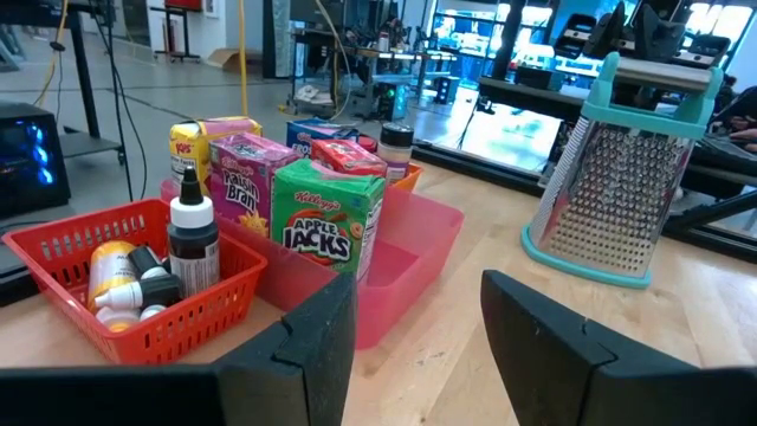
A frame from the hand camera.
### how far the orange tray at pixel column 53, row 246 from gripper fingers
About 31.4 cm.

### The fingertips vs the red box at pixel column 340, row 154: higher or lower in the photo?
Lower.

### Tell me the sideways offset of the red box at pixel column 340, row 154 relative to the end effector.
4.6 cm left.

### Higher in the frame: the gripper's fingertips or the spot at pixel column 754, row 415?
The gripper's fingertips.

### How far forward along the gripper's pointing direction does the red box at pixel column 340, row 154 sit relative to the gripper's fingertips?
About 22.9 cm.

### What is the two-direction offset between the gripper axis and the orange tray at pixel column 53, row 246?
25.9 cm left / 6.4 cm down.

